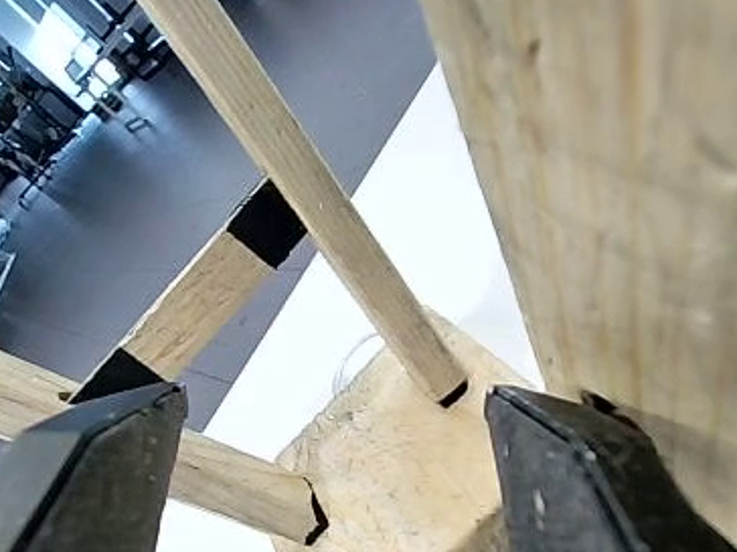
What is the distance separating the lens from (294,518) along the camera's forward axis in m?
0.27

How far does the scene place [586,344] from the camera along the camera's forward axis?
8.2 cm

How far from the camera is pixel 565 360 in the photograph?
89mm

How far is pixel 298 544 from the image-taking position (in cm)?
27.5

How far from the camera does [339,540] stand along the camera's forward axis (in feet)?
0.86

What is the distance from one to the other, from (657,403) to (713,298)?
0.02 m

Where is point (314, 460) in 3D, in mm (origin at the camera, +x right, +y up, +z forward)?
(-28, -95, 306)

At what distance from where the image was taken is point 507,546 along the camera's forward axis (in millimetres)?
92

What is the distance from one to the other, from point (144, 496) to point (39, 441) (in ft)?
0.06

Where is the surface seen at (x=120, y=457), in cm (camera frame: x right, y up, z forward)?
(-3.1, -2.3, 7.3)

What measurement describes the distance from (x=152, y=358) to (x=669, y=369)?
0.676 ft

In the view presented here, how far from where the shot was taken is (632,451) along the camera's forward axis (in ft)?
0.22

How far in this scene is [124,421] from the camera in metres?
0.08

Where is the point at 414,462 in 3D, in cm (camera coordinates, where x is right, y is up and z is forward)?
(2.1, -8.4, 26.6)

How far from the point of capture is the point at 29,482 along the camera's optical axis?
61 mm

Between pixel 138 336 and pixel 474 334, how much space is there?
15.8 cm
